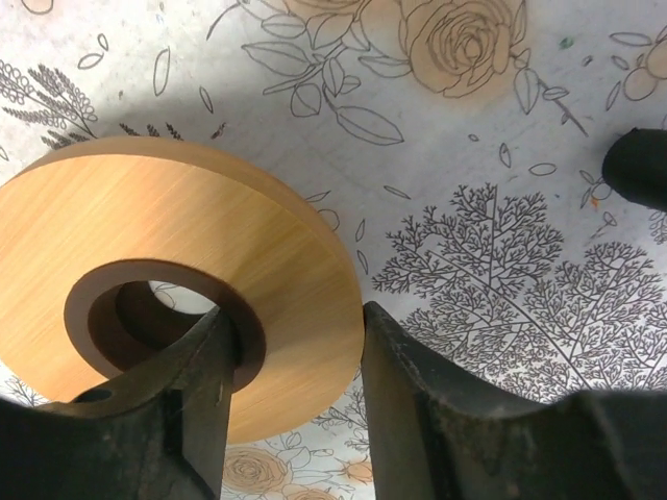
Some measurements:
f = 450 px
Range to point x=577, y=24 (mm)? It's 115 millimeters away.
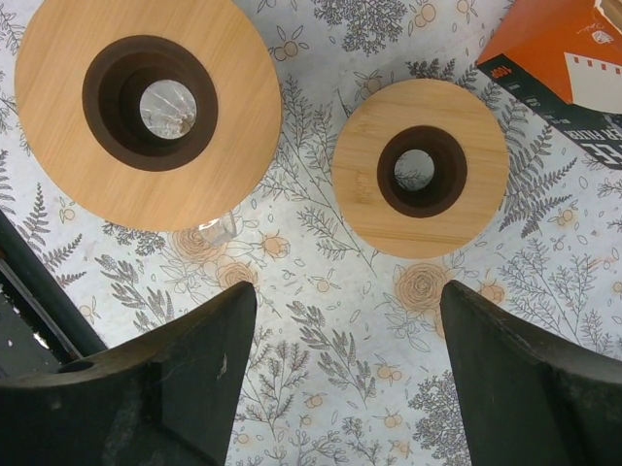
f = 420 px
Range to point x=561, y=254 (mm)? It's 313 millimeters away.
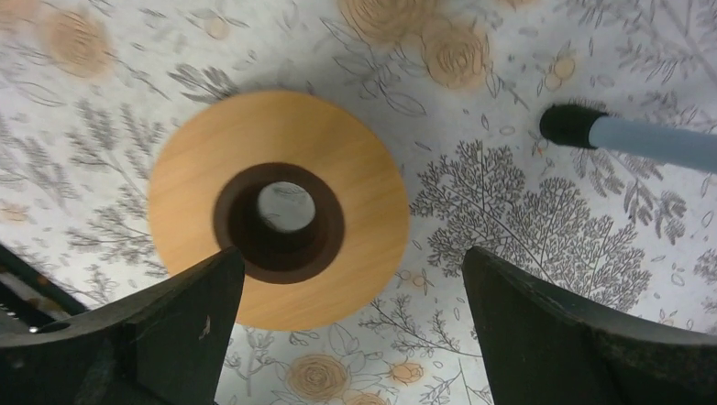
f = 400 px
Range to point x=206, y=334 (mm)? It's 111 millimeters away.
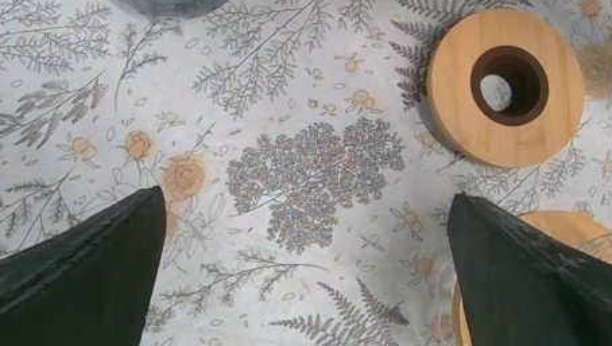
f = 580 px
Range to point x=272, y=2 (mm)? It's 429 millimeters away.
